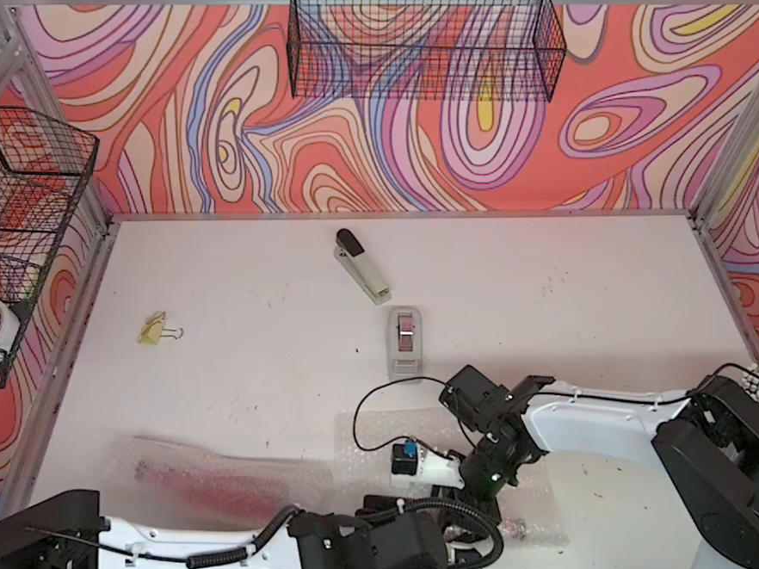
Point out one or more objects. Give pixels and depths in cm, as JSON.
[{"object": "yellow binder clip", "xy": [154, 329], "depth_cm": 104.0}]
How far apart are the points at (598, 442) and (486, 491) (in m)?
0.221
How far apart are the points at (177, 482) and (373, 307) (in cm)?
42.5
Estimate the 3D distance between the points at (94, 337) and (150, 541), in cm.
67.1
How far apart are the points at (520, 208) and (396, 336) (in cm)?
42.8
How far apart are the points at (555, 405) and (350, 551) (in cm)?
25.0
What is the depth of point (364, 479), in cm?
90.9
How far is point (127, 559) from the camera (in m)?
0.453
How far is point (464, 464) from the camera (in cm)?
80.1
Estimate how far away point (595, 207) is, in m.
1.263
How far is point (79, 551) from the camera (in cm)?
47.6
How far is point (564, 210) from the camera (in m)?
1.262
